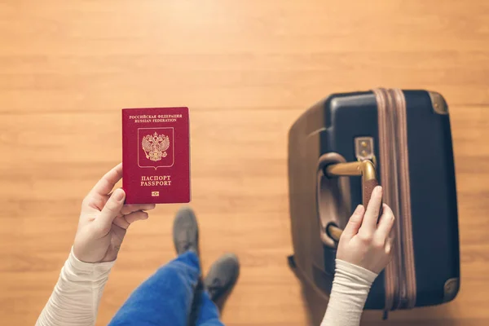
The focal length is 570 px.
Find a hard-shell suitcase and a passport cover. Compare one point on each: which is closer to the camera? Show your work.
Hard-shell suitcase: at (349, 181), depth: about 99.4 cm
Passport cover: at (156, 155), depth: about 83.8 cm
Compare the depths: 83.8 < 99.4
Answer: passport cover
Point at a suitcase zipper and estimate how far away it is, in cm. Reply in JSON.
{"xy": [396, 198], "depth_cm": 99.4}
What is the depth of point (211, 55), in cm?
131.4
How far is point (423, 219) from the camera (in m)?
1.007
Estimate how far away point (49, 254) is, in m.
1.286
